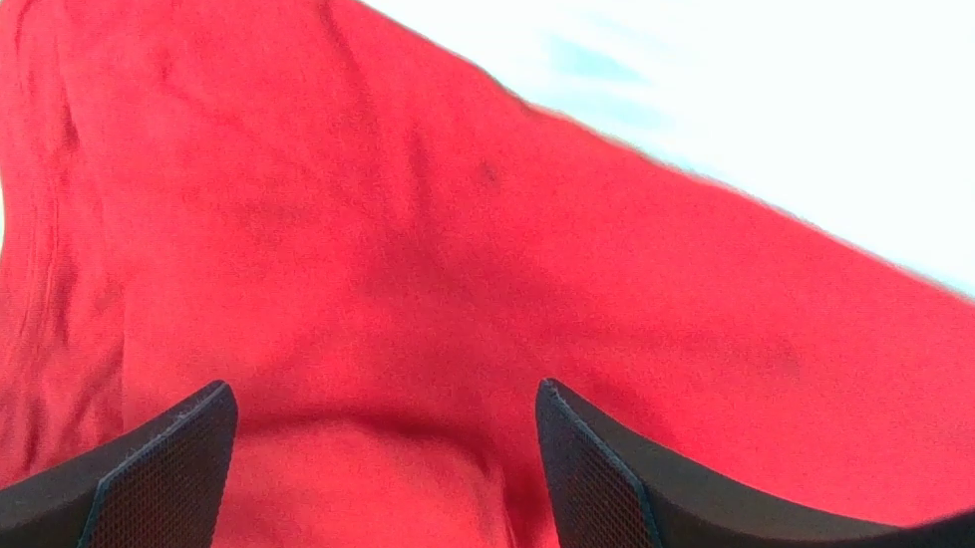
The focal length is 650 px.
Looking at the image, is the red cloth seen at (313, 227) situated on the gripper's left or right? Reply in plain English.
Left, that's it.

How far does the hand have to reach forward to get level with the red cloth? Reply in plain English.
77 mm from the fingertips.

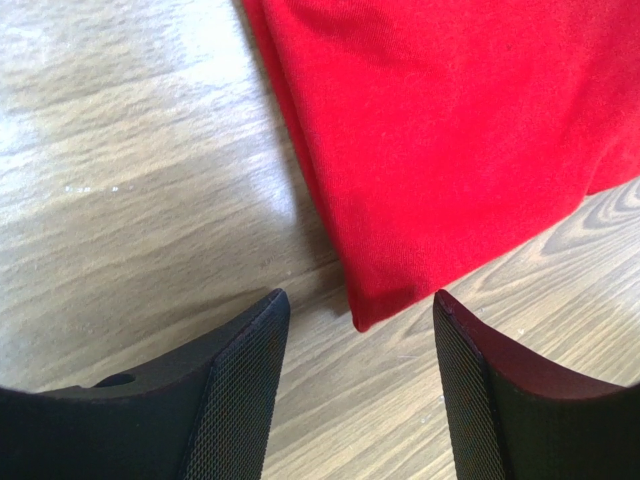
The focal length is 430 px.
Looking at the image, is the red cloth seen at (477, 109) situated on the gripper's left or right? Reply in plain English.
Right, that's it.

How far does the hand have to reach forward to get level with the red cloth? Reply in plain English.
71 mm from the fingertips.

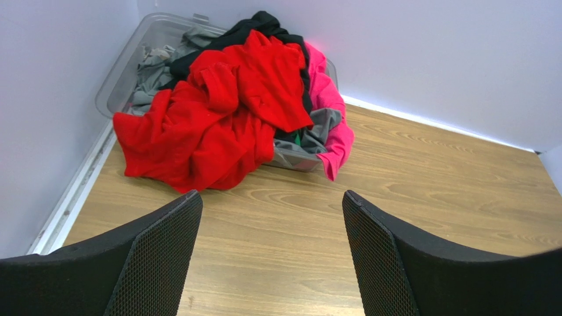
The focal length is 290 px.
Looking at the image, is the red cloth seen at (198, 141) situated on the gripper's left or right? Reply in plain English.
Left, that's it.

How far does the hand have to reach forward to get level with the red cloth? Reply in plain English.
209 mm from the fingertips.

